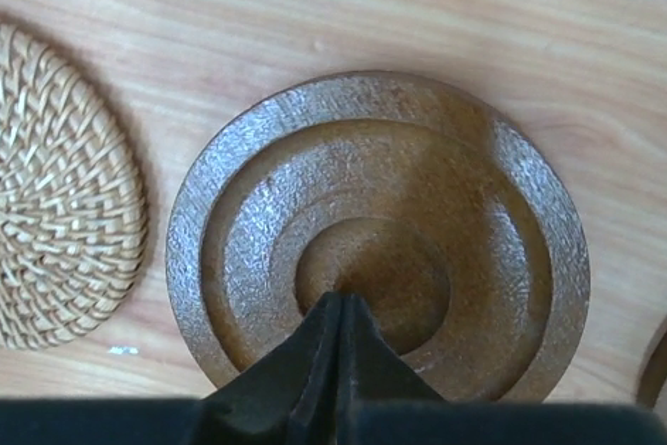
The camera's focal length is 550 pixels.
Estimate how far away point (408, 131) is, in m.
0.129
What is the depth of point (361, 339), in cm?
10.7
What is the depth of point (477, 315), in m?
0.141
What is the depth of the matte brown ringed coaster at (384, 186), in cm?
13.8
